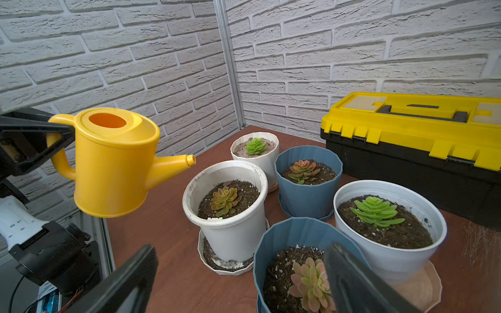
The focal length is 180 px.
- What would it take, sideways and vertically, for the arm to point at the white pot near 395,263? (Unit: meters)
- right: 0.195 m and down: 0.129 m
- How far is the dark soil near 280,302 laterally from where the fingertips are? (Unit: meters)
- right: 0.050 m
- The dark soil near 280,302 - up or down from the gripper axis in the wrist image?
- down
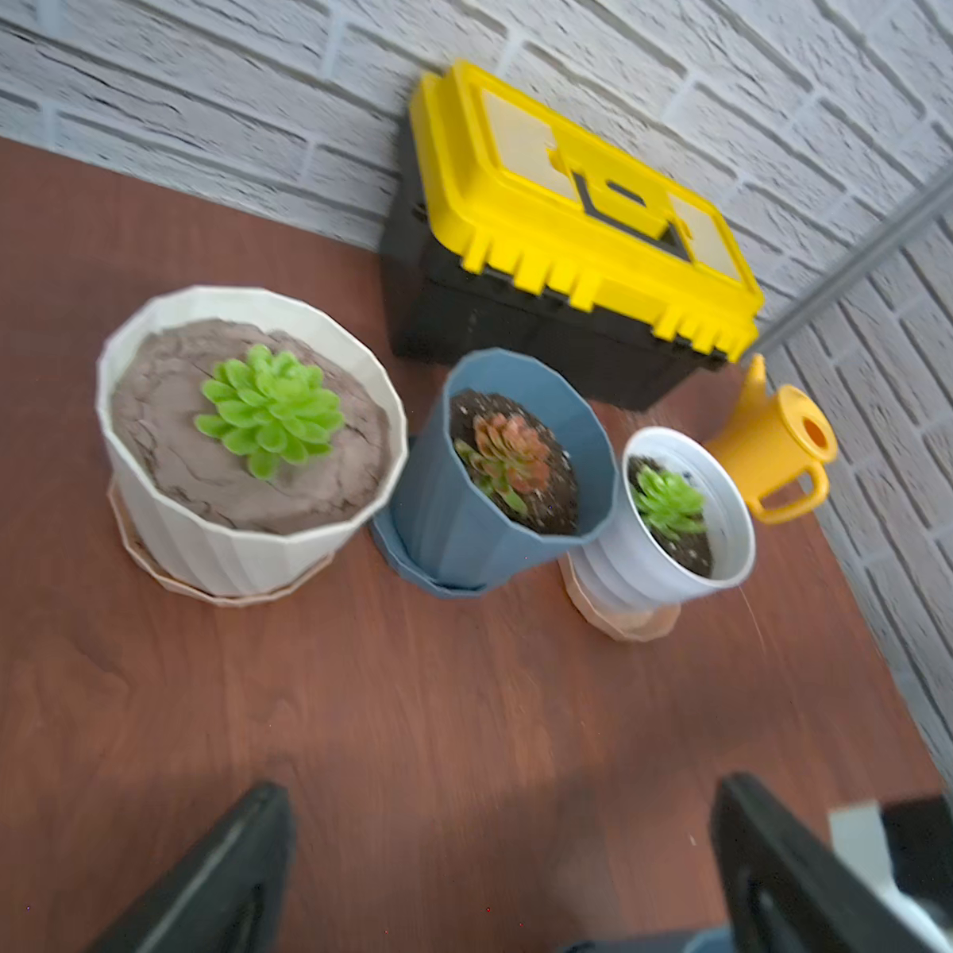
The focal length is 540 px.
- What would it take, sideways and vertically, for the arm to point at the toolbox near 553,252? (Unit: meters)
- right: 0.037 m and up: 0.054 m
- How far is the small white pot near 229,561 laterally from where the fingertips are? (Unit: meters)
- left: 0.129 m
